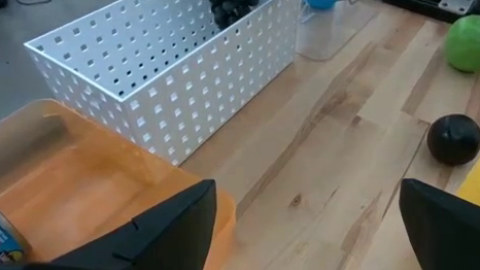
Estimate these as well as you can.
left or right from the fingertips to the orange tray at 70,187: left
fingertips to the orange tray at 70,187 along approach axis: 21 centimeters
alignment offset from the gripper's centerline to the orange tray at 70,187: left 23 centimeters, then down 12 centimeters
